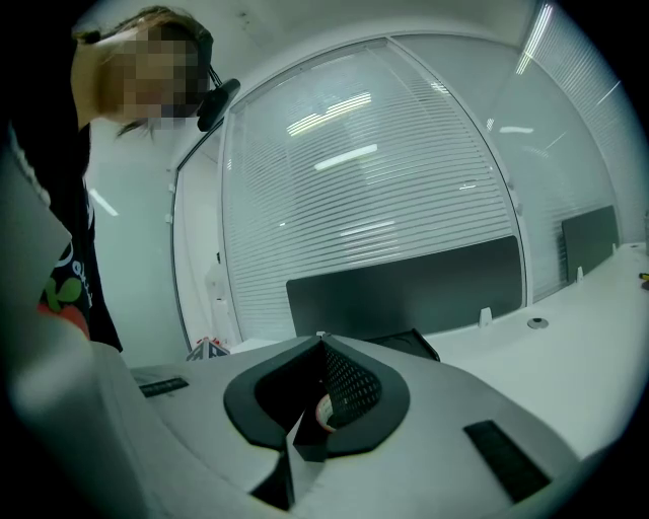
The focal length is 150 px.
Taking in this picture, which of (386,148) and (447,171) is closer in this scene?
(447,171)

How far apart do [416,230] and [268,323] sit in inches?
25.29

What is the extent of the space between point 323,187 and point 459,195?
440mm

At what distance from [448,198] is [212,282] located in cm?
143.2

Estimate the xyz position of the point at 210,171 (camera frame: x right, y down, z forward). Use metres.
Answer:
(-1.007, -0.757, 1.050)

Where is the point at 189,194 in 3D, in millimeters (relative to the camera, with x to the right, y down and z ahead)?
(-1100, -518, 940)

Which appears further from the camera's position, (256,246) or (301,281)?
(256,246)

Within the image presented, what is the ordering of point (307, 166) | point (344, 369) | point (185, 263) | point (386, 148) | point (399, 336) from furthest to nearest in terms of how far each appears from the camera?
point (185, 263) → point (307, 166) → point (386, 148) → point (399, 336) → point (344, 369)

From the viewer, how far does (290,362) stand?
0.228 ft

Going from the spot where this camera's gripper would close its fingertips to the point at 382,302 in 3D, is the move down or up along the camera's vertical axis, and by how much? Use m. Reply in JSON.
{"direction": "down", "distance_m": 0.073}

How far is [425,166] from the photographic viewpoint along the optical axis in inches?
15.30

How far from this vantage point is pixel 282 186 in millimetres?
562

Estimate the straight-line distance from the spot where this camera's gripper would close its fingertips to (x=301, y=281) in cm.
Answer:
40.0

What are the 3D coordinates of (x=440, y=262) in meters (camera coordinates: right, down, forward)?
(0.306, 0.010, 0.353)

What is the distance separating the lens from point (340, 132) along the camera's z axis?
1.573 feet

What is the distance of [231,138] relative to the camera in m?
0.701

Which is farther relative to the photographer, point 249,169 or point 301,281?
point 249,169

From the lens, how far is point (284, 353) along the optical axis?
0.251 feet

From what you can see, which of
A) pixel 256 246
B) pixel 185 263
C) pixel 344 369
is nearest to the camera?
pixel 344 369

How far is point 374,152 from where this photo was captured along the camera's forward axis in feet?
1.450

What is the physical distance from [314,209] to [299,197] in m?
0.082

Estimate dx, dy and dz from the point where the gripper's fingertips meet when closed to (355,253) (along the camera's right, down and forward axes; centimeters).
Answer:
(10.0, -6.6, 36.6)

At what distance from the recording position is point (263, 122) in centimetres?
61.7

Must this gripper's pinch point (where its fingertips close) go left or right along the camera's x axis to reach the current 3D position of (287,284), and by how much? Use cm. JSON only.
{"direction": "left", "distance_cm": 12.5}

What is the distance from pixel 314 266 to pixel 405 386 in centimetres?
47.5

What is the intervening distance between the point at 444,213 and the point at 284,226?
536 mm

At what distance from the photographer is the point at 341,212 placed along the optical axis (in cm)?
48.6
